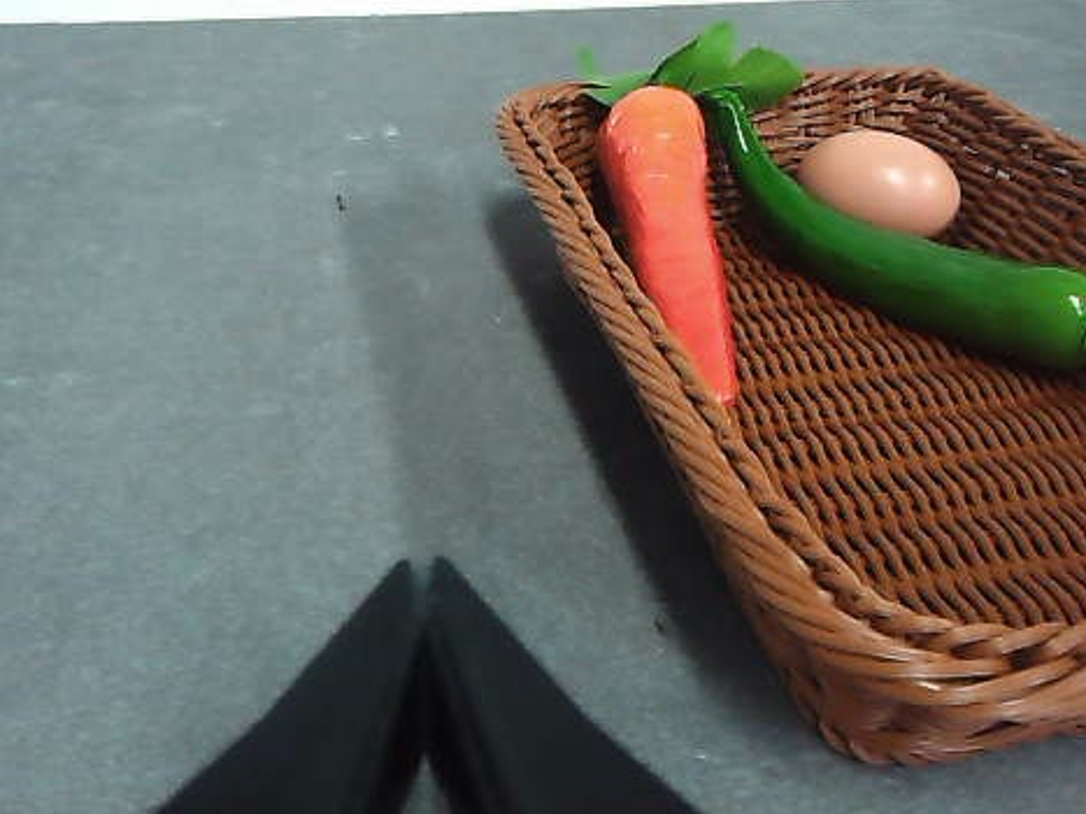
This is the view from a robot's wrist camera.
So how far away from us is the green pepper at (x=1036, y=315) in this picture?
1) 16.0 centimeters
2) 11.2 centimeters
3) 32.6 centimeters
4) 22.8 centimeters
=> 3
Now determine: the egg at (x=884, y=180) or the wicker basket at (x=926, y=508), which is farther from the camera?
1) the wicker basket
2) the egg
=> 2
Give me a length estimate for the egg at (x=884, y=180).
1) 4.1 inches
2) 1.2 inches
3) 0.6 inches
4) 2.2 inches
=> 4
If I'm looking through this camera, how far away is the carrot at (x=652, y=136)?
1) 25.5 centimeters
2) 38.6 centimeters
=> 2
